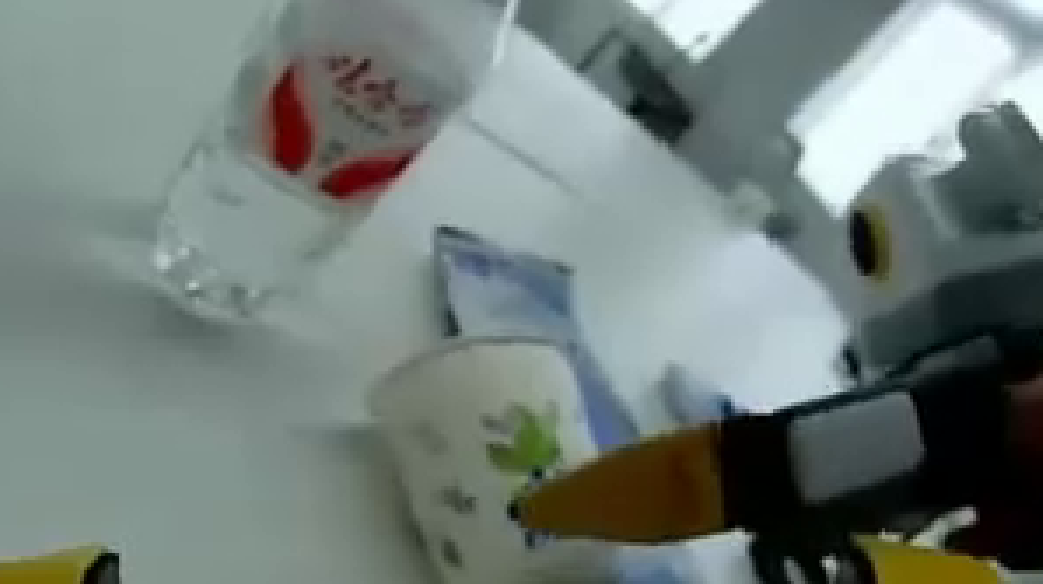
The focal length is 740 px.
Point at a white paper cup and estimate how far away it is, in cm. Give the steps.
Position in the image: (477, 414)
Edge pixels: (410, 513), (593, 443)
Size in pixels = sqrt((593 - 410)**2 + (513 - 443)**2) = 196 px
Actual size ~ 5.9 cm
Depth = focal length * actual size / size in pixels = 740 * 5.9 / 196 = 22.3 cm
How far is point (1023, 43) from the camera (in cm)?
216.4
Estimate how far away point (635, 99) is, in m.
3.145
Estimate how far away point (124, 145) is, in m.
0.263
